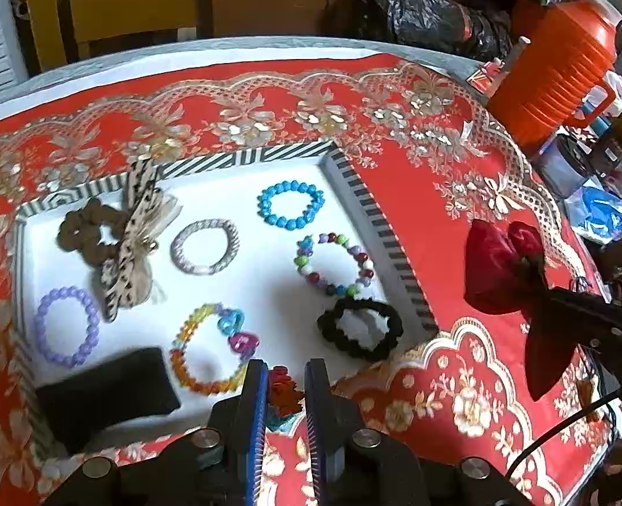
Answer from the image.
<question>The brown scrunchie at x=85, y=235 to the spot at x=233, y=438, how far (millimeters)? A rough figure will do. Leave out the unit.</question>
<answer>271</answer>
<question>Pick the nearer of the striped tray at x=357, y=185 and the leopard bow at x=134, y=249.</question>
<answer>leopard bow</answer>
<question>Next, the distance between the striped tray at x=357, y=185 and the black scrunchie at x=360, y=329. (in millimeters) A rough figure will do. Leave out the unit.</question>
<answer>144</answer>
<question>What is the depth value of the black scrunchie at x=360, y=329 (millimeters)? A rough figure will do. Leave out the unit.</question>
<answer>306</answer>
